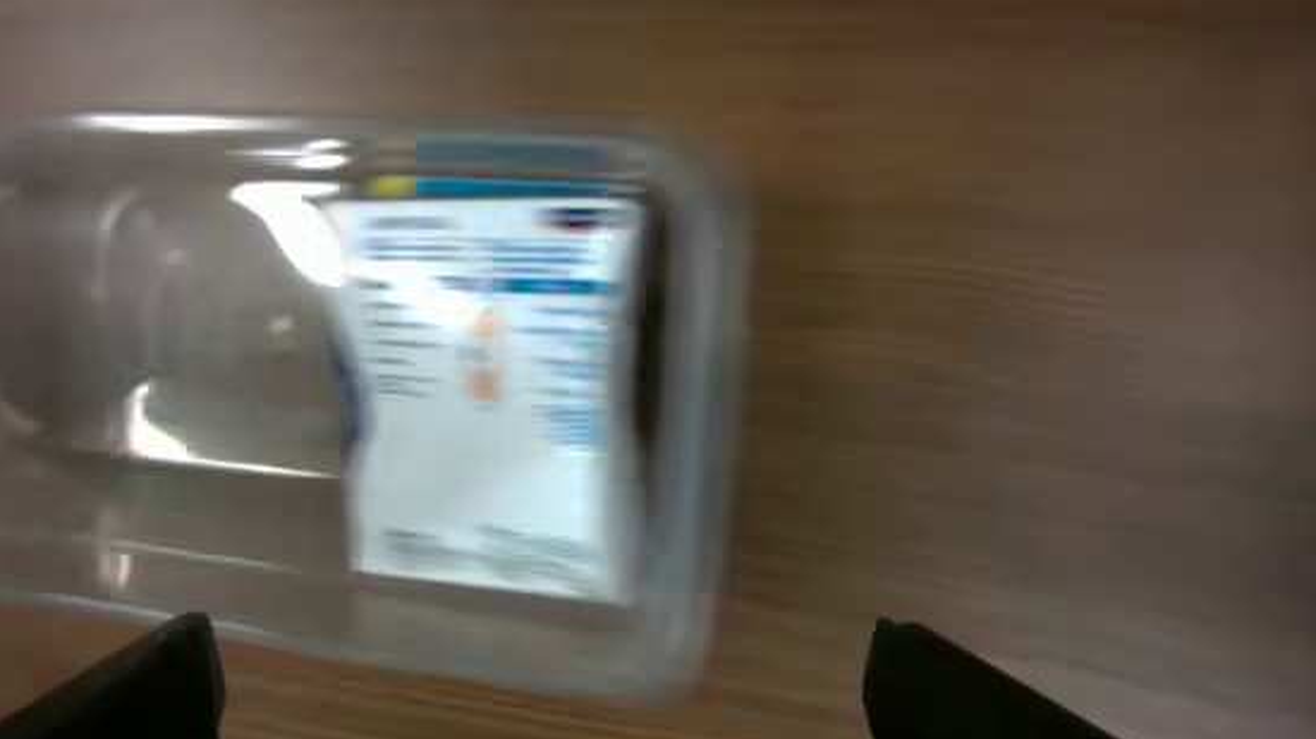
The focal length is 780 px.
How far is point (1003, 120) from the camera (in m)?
0.235
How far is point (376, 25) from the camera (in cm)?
26.8
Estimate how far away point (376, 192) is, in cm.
20.2
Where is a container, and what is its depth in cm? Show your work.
Pixel: (94, 371)
Edge pixels: (240, 638), (282, 120)
Apparent size = sqrt((282 - 240)^2 + (638 - 120)^2) = 520 px
True size: about 21.0 cm
Distance from the camera = focal length * true size / apparent size = 780 * 21.0 / 520 = 31.5 cm
